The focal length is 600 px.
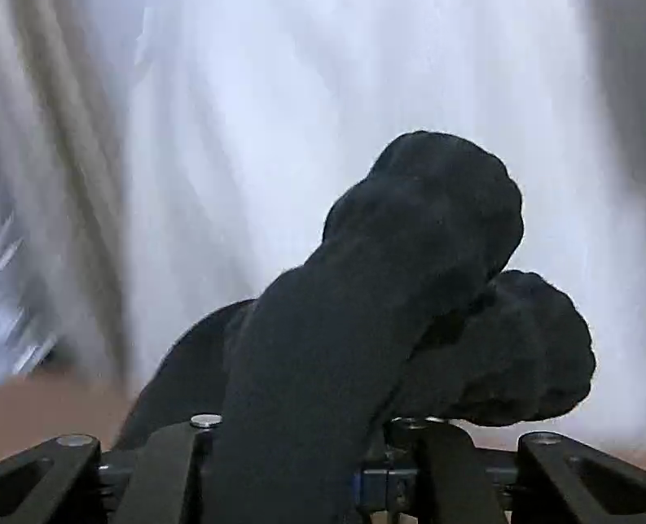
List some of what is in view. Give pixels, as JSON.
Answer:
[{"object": "black garment", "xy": [399, 281]}]

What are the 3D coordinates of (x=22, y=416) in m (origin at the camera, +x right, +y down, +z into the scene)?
(-0.418, 0.215, 0.767)

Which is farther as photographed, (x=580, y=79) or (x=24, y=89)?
(x=24, y=89)

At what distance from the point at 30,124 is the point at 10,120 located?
46 mm

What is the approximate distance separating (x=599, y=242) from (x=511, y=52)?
9.35 inches

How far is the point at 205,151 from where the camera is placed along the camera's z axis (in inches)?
32.16

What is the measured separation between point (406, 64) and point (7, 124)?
94.4 cm

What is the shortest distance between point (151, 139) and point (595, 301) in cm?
67.0

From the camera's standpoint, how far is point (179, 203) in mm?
892

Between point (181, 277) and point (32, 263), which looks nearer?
point (181, 277)

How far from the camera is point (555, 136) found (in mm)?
648

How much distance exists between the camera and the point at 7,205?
4.056ft

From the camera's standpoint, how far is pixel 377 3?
699 millimetres

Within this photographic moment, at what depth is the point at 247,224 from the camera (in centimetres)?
78.3

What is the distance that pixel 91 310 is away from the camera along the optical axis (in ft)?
4.293

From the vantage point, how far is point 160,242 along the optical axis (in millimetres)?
959

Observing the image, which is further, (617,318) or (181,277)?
(181,277)

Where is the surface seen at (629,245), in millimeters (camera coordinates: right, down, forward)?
(370, -21, 680)
